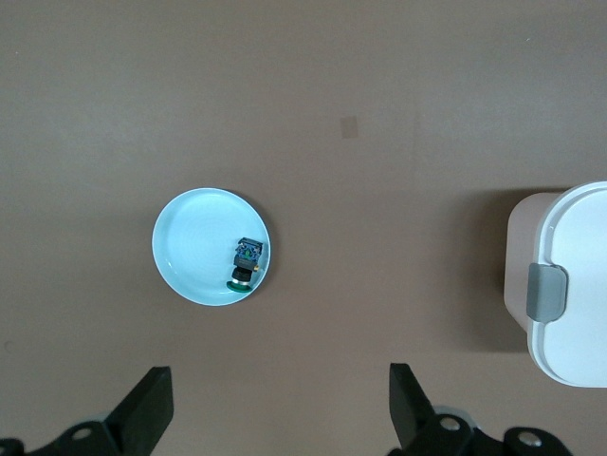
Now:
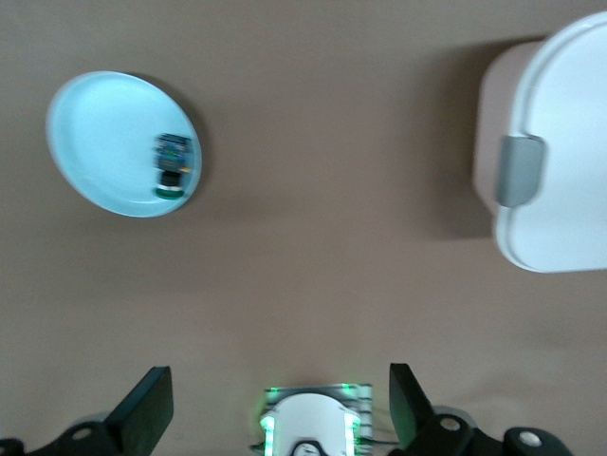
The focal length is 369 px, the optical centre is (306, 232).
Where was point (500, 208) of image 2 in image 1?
[532, 322]
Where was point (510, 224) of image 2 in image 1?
[543, 337]
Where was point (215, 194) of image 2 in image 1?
[276, 291]
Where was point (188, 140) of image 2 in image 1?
[262, 244]
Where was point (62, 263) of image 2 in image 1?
[126, 341]
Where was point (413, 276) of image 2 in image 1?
[449, 386]
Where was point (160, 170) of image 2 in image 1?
[234, 266]
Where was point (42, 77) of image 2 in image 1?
[157, 187]
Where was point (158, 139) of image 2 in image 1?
[238, 241]
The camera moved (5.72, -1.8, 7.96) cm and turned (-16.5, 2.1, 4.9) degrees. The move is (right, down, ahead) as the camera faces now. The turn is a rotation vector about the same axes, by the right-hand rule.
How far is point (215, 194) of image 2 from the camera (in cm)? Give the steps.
Match in image 1: (276, 291)
Lens distortion: small
Corrected for the turn = (276, 291) rotated by (16.5, -2.1, -4.9) degrees = (263, 187)
Shift in x = 263 - 215 = 48 px
Pixels from centre = 263 - 306 = -43 px
Depth = (focal length · move right - pixels from centre · move ahead) / shift = (369 · 5.72 - (-43) · 7.96) / 48 = (2110.68 - (-342.28)) / 48 = 2452.96 / 48 = 51.1 cm
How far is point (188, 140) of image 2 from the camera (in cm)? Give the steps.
Match in image 1: (262, 244)
Lens distortion: small
Corrected for the turn = (262, 244) rotated by (16.5, -2.1, -4.9) degrees = (243, 140)
Shift in x = 243 - 188 = 55 px
Pixels from centre = 243 - 306 = -63 px
Depth = (focal length · move right - pixels from centre · move ahead) / shift = (369 · 5.72 - (-63) · 7.96) / 55 = (2110.68 - (-501.48)) / 55 = 2612.16 / 55 = 47.5 cm
